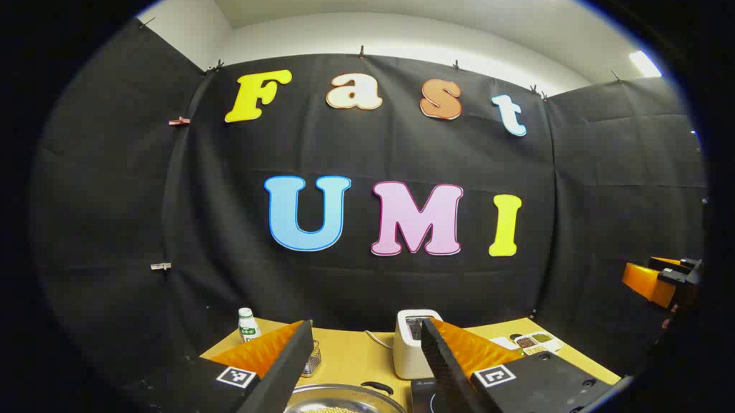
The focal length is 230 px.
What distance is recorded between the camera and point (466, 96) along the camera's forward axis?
34.13 inches

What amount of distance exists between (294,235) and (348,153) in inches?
16.14

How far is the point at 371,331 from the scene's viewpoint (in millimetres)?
780

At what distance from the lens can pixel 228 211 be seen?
81.4 centimetres

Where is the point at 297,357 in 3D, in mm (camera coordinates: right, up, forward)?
(-38, -91, 92)

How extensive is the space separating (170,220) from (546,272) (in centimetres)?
181.3

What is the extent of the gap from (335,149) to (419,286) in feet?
2.231

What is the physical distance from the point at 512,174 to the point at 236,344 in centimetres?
131.2

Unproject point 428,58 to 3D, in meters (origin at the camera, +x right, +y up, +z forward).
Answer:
(0.303, 0.847, 0.890)

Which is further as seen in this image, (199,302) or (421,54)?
(421,54)

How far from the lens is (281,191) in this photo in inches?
32.81

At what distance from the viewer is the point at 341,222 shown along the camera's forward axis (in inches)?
32.60

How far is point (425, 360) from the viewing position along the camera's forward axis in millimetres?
418

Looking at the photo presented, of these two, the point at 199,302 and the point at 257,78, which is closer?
the point at 199,302

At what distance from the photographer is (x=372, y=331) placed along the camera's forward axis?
2.558ft

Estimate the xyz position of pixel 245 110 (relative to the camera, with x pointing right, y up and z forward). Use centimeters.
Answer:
(-56.1, 51.1, 86.4)

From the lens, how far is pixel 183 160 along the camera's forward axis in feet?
2.738

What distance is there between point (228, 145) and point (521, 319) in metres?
1.541

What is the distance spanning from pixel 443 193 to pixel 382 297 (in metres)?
0.508

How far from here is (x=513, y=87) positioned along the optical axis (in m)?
0.854
